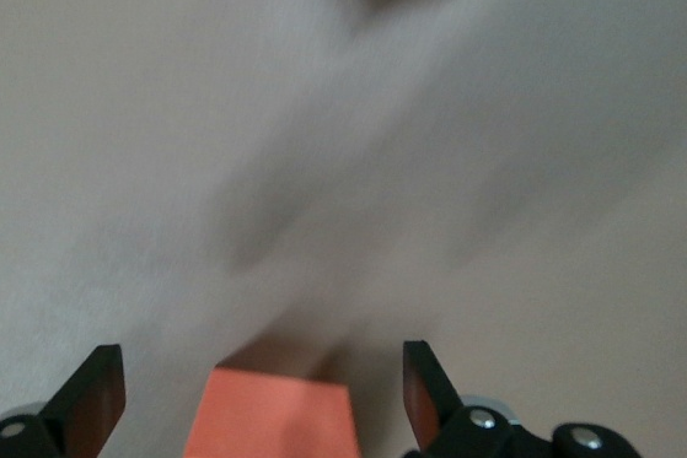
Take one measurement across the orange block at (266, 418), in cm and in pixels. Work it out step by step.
Real size ≈ 6.1 cm
Endpoints: (197, 418), (352, 418)
Size in pixels = 352 - 197 = 155 px
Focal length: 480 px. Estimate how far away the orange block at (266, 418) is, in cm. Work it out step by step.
Distance = focal length × real size / size in pixels = 480 × 6.1 / 155 = 18.9 cm
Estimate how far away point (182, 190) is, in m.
0.207
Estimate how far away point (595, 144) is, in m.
0.203
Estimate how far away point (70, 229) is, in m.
0.210
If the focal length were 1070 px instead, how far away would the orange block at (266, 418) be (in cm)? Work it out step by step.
Distance = focal length × real size / size in pixels = 1070 × 6.1 / 155 = 42.1 cm
